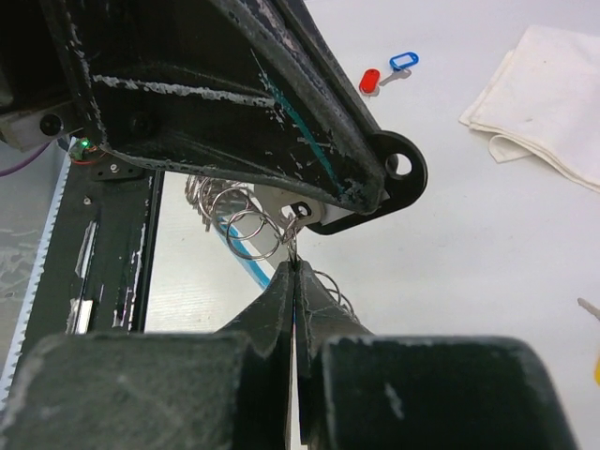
Estimate how far from the lens the surface at (510, 96) is. Use centimeters. -> The camera is 48.1 centimetres from the surface at (510, 96).
The surface at (568, 124) — depth? Use centimeters. -> The depth is 44.6 centimetres.
Tell me the distance between the camera and the surface at (536, 144). Use centimeters. -> Maybe 43.0 centimetres.
I want to know how far the surface at (397, 185) is from the surface at (568, 124). Use centimeters. -> They're about 48.1 centimetres apart.
What distance is the surface at (542, 219) from the camera at? Use centimeters. -> 40.8 centimetres or so.
Verify: the surface at (526, 212) has smaller depth from the camera than the surface at (397, 185). Return a boolean. -> false
